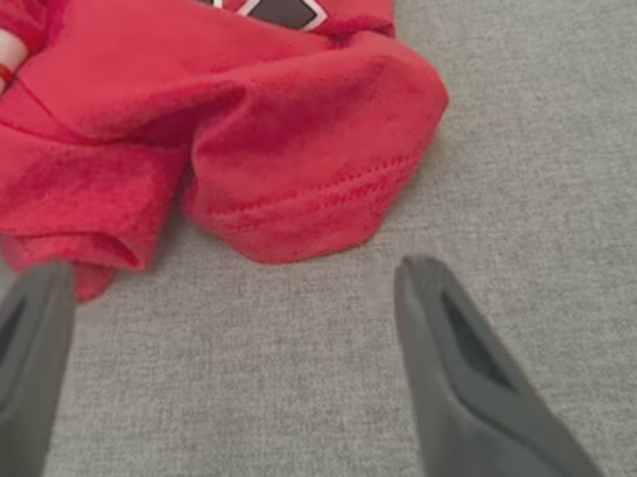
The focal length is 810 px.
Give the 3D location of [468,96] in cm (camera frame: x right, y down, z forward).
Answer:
(4.8, -4.6, 25.9)

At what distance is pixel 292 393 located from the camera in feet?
0.603

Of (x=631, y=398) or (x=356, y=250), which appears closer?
(x=631, y=398)

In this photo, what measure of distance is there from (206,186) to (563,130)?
109mm

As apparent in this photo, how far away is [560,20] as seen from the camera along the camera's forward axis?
0.948 ft

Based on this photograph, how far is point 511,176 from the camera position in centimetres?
22.8

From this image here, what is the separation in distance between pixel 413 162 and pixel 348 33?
2.69 inches

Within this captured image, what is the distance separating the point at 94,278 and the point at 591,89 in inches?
6.32

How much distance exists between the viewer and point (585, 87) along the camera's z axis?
0.255m

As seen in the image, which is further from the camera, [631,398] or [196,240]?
[196,240]

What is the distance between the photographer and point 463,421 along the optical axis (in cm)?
8.4

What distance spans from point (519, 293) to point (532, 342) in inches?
0.60

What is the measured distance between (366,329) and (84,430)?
7.1 cm

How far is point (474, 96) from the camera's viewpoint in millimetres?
258

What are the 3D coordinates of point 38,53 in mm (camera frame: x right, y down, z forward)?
(-76, -51, 215)

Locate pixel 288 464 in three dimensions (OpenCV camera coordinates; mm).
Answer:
(-6, 49, 172)

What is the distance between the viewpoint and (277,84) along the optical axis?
0.197m

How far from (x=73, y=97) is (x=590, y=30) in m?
0.179

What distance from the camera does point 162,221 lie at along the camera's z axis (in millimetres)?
211

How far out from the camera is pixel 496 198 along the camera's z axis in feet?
0.727
